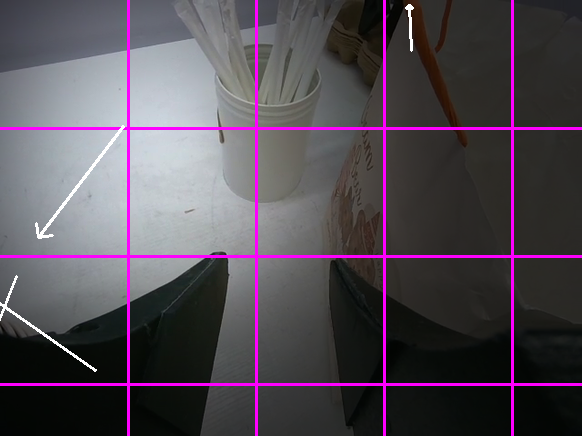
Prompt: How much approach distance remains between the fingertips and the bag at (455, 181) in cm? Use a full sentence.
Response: Looking down the gripper's axis, the fingertips are behind the bag at (455, 181) by 2.7cm.

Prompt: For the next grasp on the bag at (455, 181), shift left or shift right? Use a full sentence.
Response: The side of the gripper that the bag at (455, 181) is on is the right.

